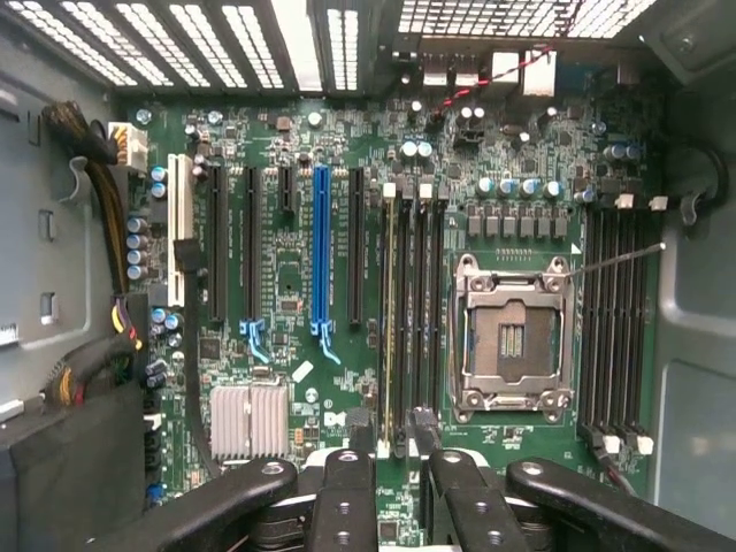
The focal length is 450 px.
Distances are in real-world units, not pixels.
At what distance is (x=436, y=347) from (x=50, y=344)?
7.90 inches

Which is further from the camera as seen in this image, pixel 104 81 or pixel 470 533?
pixel 104 81

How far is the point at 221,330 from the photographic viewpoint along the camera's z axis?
27.2cm

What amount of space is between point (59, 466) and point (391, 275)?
0.17 meters

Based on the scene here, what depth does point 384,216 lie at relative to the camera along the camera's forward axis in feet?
0.87

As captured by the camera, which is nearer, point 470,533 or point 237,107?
point 470,533

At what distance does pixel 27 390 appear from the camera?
0.642 ft

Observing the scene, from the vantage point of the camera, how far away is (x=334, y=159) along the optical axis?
26.8cm

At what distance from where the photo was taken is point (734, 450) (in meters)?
0.23

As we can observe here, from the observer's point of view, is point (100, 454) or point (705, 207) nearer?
point (100, 454)

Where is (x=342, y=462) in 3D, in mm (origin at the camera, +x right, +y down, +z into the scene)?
(-6, 43, 107)

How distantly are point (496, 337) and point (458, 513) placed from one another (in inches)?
7.93

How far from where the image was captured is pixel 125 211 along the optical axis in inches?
10.42

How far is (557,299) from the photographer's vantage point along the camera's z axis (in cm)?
27.0

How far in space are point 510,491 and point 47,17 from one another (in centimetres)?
23.4

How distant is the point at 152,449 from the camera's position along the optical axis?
26.8 centimetres

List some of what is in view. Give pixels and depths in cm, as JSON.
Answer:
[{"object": "thin green ram", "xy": [389, 298], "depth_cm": 26.8}, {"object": "empty processor socket", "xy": [510, 334], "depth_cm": 27.4}, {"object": "heatsink", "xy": [248, 416], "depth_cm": 26.8}]

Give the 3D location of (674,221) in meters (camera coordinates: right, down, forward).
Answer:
(0.185, -0.036, 0.269)
